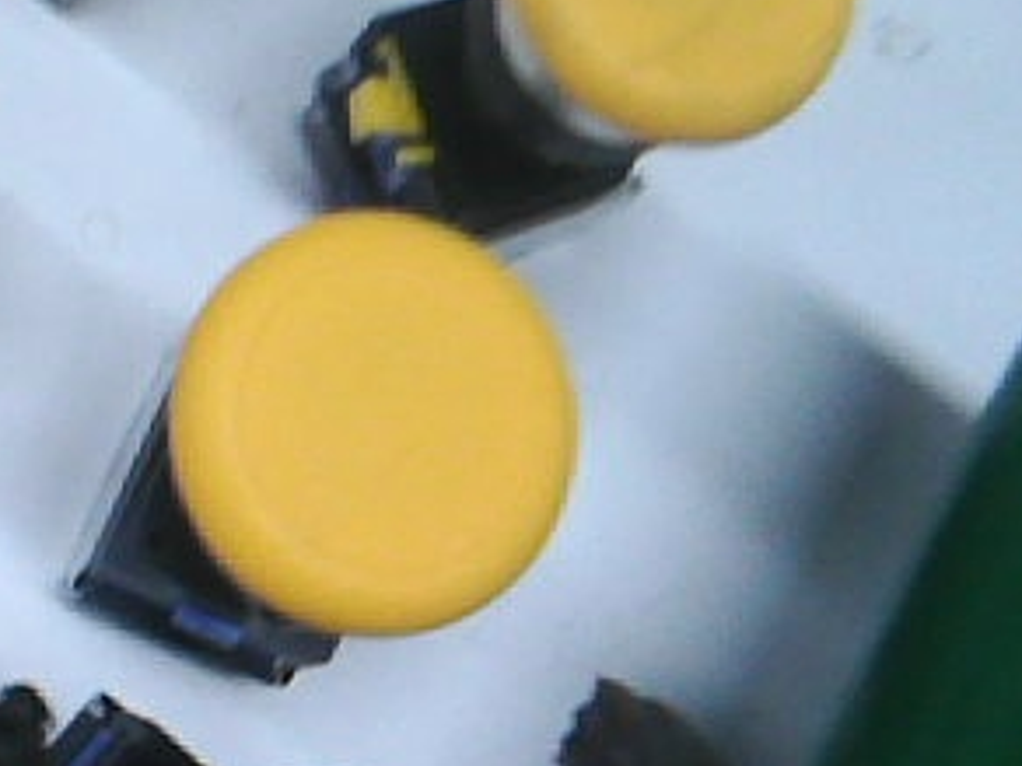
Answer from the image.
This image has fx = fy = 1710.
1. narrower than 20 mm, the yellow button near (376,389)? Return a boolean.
False
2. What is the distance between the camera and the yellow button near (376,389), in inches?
Its depth is about 6.1 in.
